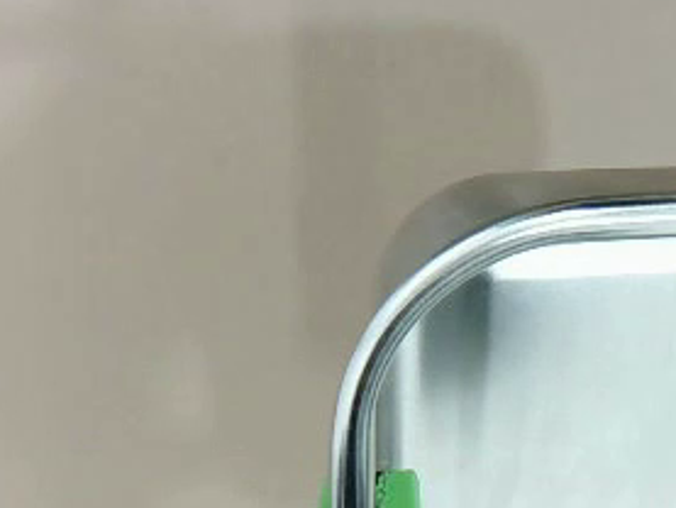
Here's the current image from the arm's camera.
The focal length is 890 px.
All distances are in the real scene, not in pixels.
[INFO] the spot at (542, 445) to the spot at (506, 428) dist: 11 millimeters
[INFO] dist the spot at (140, 186) to the spot at (640, 76): 205 millimeters
[INFO] depth of the spot at (506, 428): 204 millimeters
[INFO] the spot at (262, 35) distance from lens: 331 millimeters
